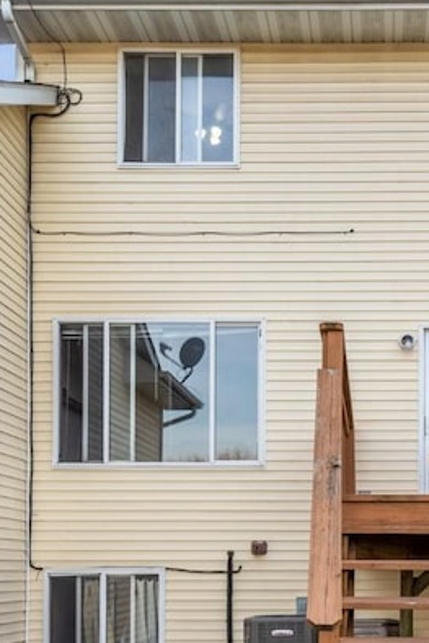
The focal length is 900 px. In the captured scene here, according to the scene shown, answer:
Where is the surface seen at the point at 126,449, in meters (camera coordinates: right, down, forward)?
(-0.71, 1.04, 7.31)

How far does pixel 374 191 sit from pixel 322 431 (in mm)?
3383

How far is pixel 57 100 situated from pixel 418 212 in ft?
10.0

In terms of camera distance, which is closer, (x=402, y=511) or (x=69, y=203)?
(x=402, y=511)

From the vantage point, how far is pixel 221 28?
749 cm

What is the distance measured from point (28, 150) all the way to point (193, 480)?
3000 mm

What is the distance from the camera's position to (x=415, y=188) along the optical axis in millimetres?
7360

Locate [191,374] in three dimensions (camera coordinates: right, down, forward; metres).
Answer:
(-0.18, 0.44, 7.32)

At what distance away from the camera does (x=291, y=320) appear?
7.26 meters

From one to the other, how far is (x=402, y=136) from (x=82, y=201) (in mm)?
2655

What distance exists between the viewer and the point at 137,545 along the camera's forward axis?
7.08 meters

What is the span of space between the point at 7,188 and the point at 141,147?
113 centimetres

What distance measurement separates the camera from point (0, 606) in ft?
22.4

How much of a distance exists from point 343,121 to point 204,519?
3410 millimetres

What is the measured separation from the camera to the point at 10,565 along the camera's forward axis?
23.0 ft

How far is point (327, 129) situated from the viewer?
297 inches

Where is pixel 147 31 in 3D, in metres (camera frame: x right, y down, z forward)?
(-0.50, -2.26, 7.61)

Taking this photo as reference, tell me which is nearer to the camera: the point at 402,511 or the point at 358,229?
the point at 402,511

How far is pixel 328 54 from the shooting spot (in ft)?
25.0

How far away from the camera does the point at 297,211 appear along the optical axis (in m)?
7.44
